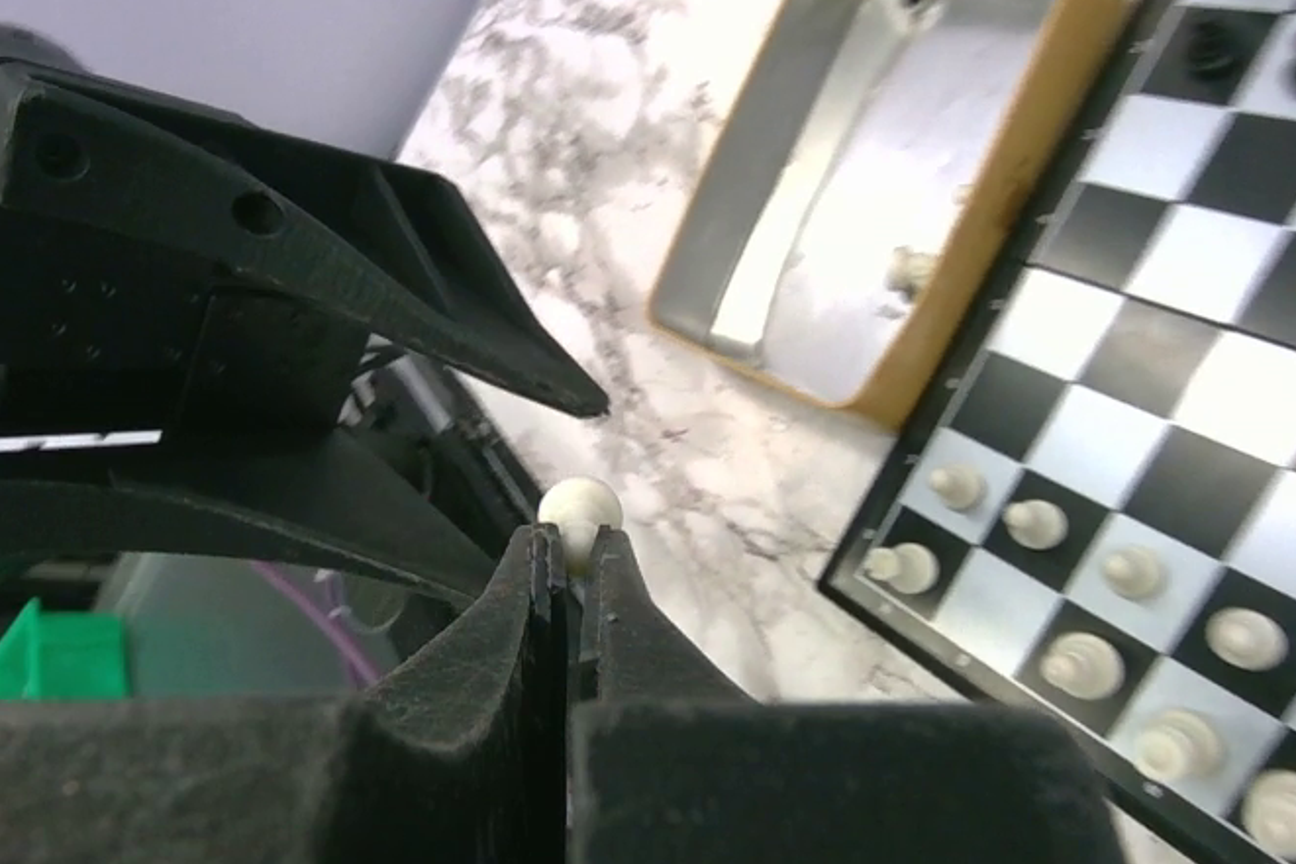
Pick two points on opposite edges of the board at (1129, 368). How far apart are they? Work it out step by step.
Real size ≈ 25.3 cm
Edges: (1129, 30), (1129, 810)
Size in the image = 810 − 30 = 780 px
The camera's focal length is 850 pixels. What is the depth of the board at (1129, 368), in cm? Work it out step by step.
Depth = focal length × real size / size in the image = 850 × 25.3 / 780 = 27.6 cm
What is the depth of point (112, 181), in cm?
14.8
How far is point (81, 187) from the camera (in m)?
0.146
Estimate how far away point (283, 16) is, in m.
0.595
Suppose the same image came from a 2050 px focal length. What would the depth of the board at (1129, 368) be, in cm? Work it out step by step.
Depth = focal length × real size / size in the image = 2050 × 25.3 / 780 = 66.5 cm
